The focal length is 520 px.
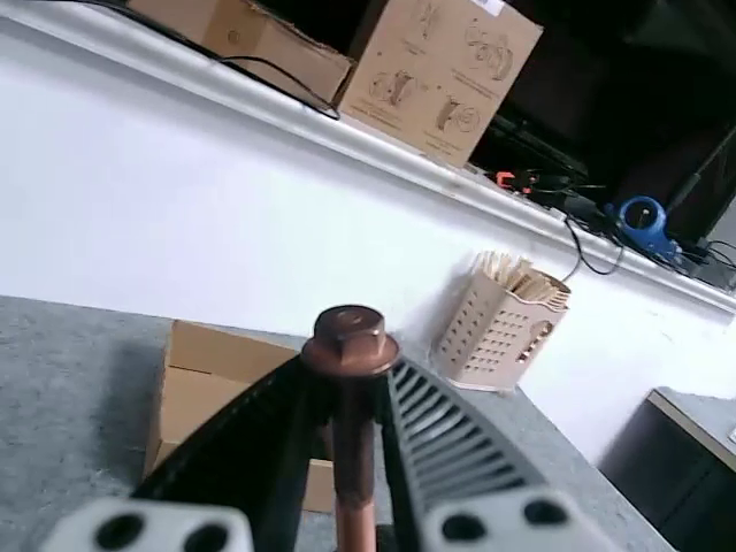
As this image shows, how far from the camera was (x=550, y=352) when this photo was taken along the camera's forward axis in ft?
2.805

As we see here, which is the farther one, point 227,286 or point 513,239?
point 513,239

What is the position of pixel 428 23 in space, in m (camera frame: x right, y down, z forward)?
(0.065, -0.268, 0.557)

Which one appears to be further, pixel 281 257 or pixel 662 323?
pixel 662 323

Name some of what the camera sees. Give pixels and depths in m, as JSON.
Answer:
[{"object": "copper bolt", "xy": [347, 431], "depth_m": 0.117}, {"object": "white wall", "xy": [139, 196], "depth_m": 0.471}]

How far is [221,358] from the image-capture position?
483mm

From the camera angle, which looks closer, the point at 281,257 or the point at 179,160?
the point at 179,160

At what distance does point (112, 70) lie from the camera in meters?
0.418

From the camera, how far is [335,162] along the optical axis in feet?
1.786

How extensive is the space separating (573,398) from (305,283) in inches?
24.03

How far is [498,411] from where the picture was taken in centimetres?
70.2

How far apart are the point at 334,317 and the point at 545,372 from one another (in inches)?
32.44

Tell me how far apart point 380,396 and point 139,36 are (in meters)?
0.408

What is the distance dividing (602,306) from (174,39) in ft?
2.396

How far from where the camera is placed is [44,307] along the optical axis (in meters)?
0.481

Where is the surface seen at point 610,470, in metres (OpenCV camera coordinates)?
(0.543, 0.439, 1.168)

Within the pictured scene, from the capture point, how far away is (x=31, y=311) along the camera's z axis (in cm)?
46.9

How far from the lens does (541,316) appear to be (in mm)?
711
